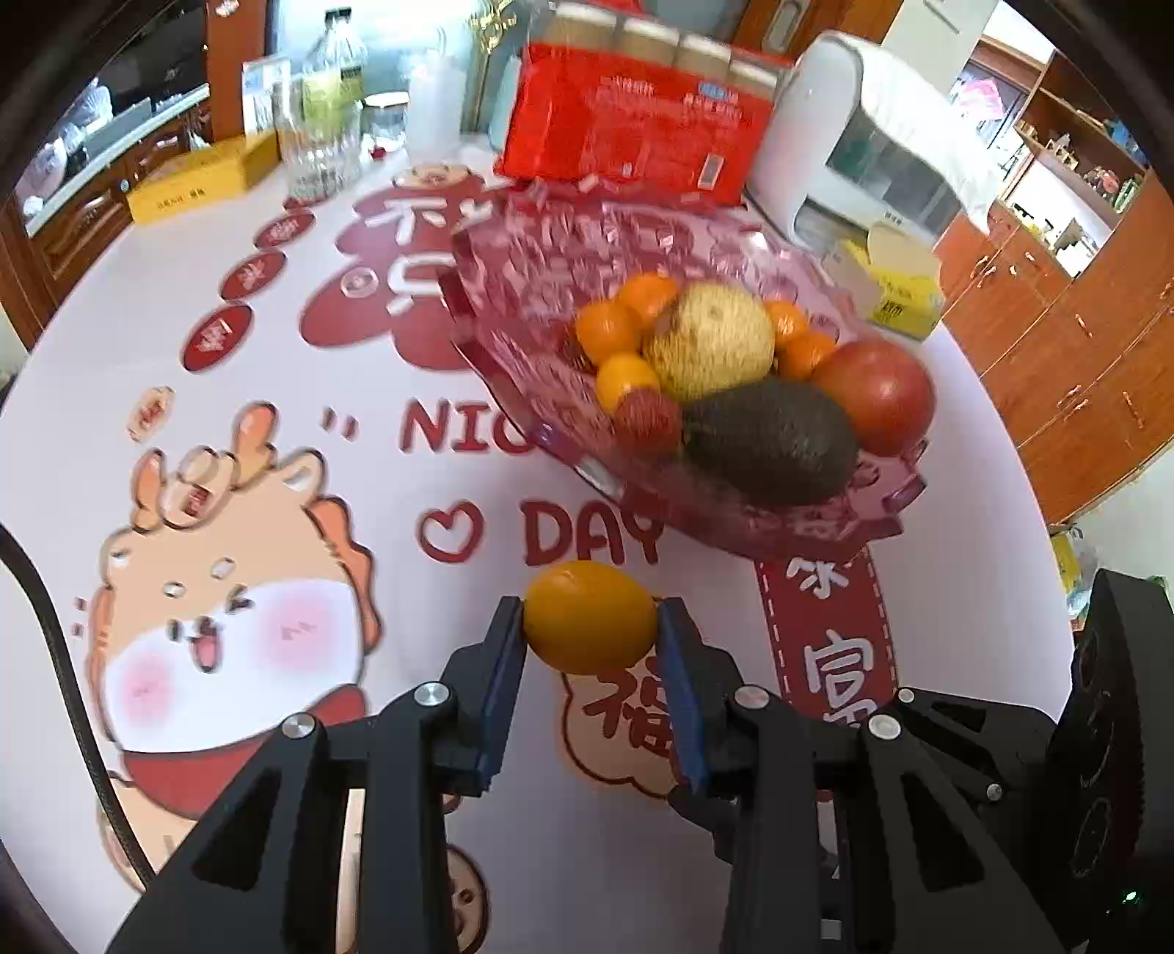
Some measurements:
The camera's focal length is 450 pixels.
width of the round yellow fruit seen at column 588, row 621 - 1.3 inches
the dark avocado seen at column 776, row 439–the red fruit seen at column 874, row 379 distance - 2.6 inches
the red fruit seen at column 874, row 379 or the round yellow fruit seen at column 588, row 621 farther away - The red fruit
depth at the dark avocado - 6.7 inches
